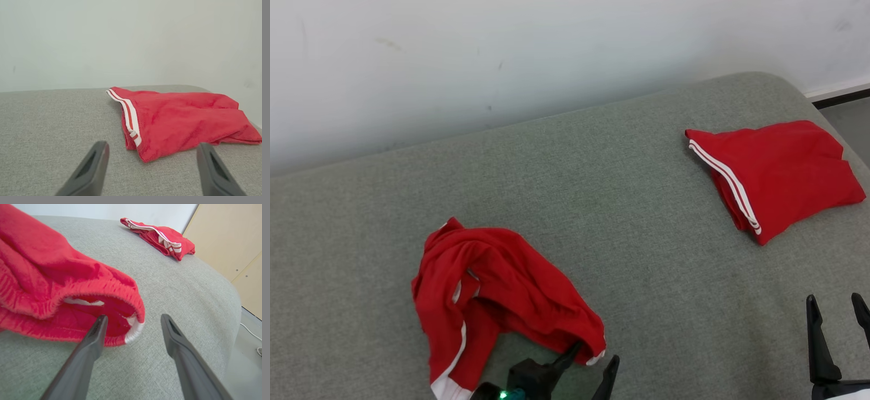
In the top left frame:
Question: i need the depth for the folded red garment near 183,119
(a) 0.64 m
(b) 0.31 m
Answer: (b)

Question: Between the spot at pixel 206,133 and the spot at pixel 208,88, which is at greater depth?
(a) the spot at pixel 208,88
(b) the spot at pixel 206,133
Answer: (a)

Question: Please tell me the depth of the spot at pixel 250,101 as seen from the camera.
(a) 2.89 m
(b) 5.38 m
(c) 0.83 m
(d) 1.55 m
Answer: (c)

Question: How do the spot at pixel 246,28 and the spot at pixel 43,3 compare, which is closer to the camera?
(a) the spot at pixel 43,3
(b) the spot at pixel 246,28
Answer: (a)

